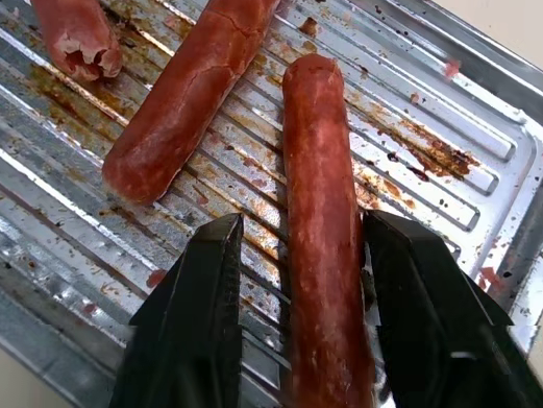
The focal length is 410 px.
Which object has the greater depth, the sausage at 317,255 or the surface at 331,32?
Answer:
surface at 331,32
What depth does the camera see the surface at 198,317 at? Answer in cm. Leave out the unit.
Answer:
6.3
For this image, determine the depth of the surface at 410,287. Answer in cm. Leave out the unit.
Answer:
7.0
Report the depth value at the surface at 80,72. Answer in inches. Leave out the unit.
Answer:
4.5
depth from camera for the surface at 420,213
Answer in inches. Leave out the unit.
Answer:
4.6
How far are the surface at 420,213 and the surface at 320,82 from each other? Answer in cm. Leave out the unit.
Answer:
4.7
